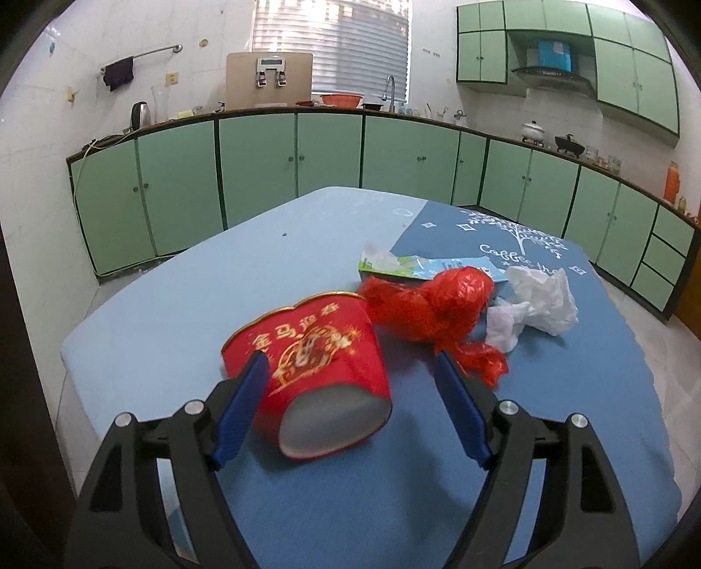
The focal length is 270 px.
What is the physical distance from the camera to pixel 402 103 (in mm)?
2025

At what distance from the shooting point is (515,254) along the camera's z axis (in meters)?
0.314

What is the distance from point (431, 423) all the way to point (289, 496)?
0.080m

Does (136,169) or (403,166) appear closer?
(136,169)

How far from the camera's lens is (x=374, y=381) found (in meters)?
0.104

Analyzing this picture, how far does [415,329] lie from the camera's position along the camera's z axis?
15.5cm

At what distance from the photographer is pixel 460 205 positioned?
7.467ft

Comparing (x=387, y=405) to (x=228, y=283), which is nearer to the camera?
(x=387, y=405)

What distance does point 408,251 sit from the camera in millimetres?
299

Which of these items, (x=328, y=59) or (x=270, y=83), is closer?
(x=270, y=83)

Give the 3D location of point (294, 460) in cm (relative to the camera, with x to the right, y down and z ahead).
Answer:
(-2.8, 8.3, 10.8)

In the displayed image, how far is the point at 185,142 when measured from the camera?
1.014 metres

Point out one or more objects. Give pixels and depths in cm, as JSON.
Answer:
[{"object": "red paper cup", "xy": [320, 368], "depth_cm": 10.6}, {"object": "white plastic bag", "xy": [535, 302], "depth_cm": 17.1}, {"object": "blue table", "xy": [184, 285], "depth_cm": 23.5}, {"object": "crumpled red plastic bag", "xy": [438, 307], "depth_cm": 15.6}]

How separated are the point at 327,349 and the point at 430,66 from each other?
2.965 meters

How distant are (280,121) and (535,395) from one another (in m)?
1.539

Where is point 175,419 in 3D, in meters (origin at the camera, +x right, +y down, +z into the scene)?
(-0.053, 0.039, 0.060)

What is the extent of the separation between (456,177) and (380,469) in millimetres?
2374

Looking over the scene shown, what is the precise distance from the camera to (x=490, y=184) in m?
2.188
